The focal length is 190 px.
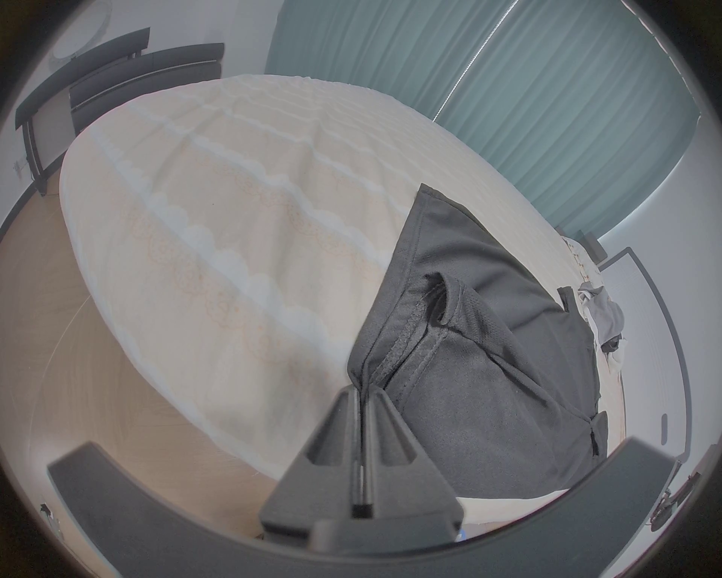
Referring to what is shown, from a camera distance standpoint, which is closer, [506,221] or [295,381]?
[295,381]

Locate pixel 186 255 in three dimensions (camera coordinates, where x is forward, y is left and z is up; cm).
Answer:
(8.7, 9.8, 1.9)

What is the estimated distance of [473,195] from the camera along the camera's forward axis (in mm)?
324

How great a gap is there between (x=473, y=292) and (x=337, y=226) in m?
0.113

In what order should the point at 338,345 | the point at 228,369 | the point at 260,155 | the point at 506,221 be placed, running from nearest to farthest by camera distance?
the point at 228,369
the point at 338,345
the point at 260,155
the point at 506,221

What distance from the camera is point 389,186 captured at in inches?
7.93

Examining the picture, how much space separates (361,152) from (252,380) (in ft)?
0.879

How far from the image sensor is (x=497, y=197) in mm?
425

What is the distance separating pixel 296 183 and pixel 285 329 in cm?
12.1

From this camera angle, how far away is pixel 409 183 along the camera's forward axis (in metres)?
0.226

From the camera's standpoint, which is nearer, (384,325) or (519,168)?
(384,325)

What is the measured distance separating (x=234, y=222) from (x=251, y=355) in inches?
3.29

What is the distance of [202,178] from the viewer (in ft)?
0.369

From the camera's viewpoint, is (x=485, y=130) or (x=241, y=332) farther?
(x=485, y=130)

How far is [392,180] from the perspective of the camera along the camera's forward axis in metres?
0.210

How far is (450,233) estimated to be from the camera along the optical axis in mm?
186

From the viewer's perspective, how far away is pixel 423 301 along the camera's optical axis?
0.131 meters

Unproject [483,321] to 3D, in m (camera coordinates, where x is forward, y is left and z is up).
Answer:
(0.129, -0.091, -0.024)

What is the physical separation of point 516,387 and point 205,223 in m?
0.263

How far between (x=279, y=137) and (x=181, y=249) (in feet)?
0.560

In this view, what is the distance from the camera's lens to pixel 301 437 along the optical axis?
0.243ft

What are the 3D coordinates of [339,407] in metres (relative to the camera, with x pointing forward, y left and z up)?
(0.069, 0.008, -0.046)

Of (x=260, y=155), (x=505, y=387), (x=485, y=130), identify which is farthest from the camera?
(x=485, y=130)
